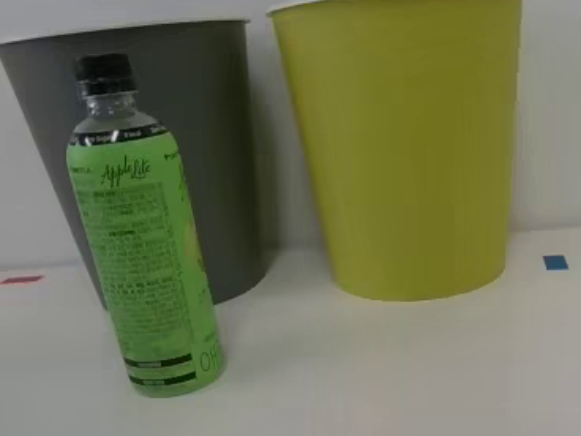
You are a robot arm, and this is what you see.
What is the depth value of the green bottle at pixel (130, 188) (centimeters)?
34.5 cm
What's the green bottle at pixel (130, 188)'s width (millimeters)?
62 mm
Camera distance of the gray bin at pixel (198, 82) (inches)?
18.4 in
